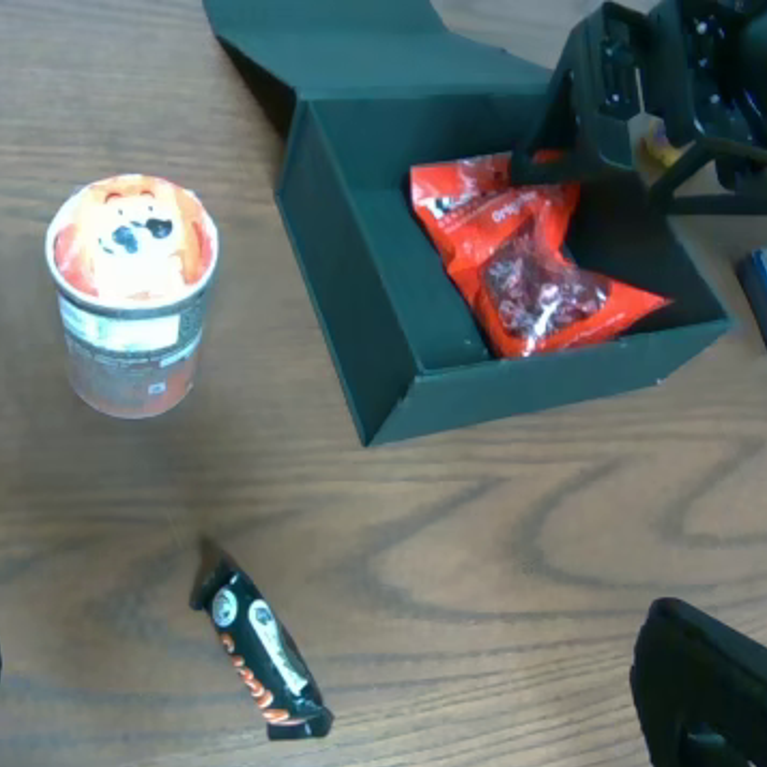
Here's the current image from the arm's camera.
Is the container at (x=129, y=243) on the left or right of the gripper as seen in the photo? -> left
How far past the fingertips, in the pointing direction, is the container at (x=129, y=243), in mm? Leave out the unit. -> 217
